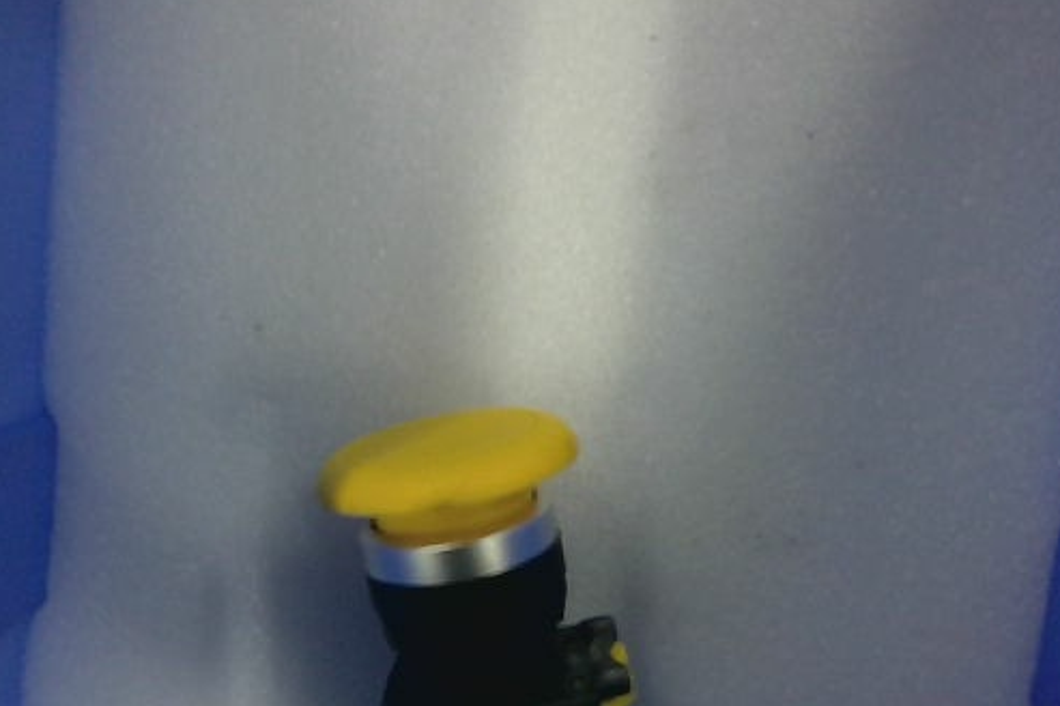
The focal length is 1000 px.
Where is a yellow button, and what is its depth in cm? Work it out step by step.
Position in the image: (456, 476)
Edge pixels: (327, 503), (574, 454)
Size in pixels = √((574 − 327)² + (503 − 454)²) = 252 px
Physical size ≈ 3.6 cm
Depth = focal length × physical size / size in pixels = 1000 × 3.6 / 252 = 14.3 cm
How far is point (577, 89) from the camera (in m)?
0.164
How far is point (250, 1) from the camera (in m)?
0.161
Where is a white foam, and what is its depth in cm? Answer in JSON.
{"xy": [738, 179], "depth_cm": 16.6}
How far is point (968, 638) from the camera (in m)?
0.175
